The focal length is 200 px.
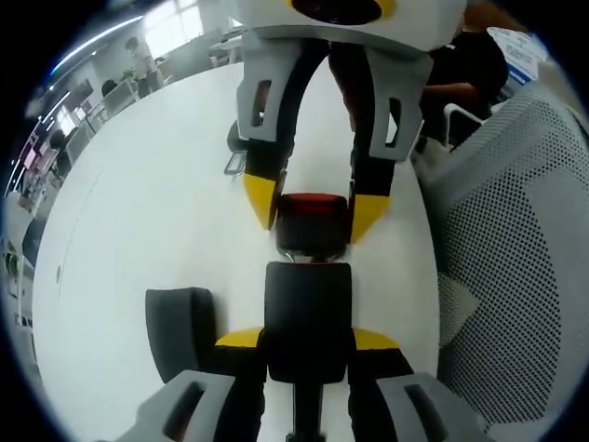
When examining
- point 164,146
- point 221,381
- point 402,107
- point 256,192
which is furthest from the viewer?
point 164,146

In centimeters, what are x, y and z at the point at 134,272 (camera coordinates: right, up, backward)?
(-15.8, -4.6, -14.3)

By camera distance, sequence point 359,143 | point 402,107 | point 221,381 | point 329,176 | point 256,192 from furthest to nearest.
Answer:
point 329,176
point 256,192
point 359,143
point 402,107
point 221,381

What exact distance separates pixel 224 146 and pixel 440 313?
0.928 ft

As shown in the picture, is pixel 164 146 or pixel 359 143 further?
pixel 164 146

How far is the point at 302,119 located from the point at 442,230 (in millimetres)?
207

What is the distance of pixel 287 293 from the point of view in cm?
10.3

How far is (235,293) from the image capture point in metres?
0.134

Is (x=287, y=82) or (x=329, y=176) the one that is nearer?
(x=287, y=82)

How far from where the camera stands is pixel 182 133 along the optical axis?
0.795 feet

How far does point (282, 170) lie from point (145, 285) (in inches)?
6.20

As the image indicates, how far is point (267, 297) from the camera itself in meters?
0.104

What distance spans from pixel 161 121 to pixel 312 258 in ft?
1.237

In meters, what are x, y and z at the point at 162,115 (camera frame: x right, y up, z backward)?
(-0.270, 0.219, -0.296)

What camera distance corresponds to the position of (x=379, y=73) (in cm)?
7.2

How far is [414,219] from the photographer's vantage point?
0.158 metres

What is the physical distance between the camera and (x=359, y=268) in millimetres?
139

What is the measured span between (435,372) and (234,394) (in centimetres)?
15.5

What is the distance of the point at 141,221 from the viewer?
170 millimetres

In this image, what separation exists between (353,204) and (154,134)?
34.4 cm

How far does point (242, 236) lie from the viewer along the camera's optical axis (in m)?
0.156

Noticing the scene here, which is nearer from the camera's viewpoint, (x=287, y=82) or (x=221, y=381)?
(x=221, y=381)

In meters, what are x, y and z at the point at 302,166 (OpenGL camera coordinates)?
(0.008, 0.054, -0.190)
